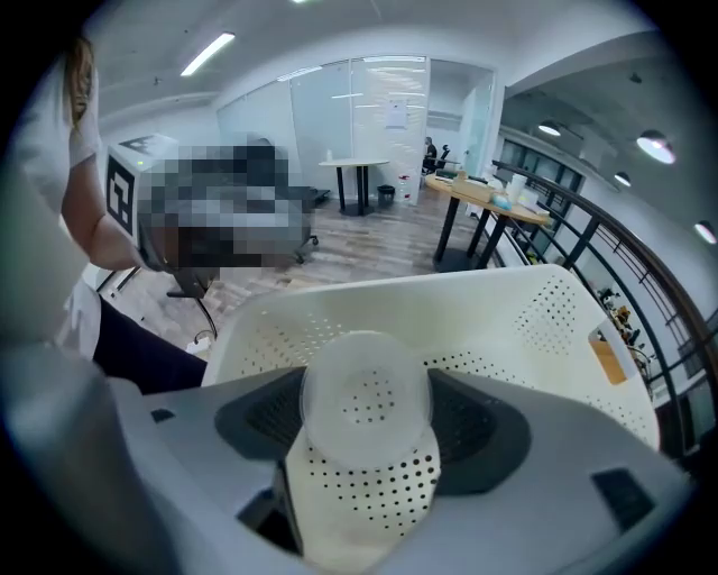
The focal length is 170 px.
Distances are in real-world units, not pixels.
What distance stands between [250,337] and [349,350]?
76mm

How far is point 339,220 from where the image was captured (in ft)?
7.279

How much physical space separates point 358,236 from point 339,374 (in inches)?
75.81

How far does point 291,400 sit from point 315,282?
4.574ft

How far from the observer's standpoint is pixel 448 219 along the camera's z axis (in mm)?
1258

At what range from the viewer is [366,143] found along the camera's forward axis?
213.3cm

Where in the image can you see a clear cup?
(366, 407)

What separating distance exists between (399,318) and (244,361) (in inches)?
5.03

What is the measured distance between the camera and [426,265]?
154.6cm

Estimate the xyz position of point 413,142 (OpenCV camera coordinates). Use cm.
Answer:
(67.3, -207.6, 196.8)

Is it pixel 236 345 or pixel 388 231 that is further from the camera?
pixel 388 231

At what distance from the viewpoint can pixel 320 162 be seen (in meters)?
2.475

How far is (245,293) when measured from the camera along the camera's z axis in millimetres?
1267

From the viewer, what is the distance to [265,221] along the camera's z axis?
4.12 inches

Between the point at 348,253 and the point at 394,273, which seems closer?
the point at 394,273

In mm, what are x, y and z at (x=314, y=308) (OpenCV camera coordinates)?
(-39, 17, 123)

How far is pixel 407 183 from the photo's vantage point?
2.405 m

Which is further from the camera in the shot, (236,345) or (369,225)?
(369,225)
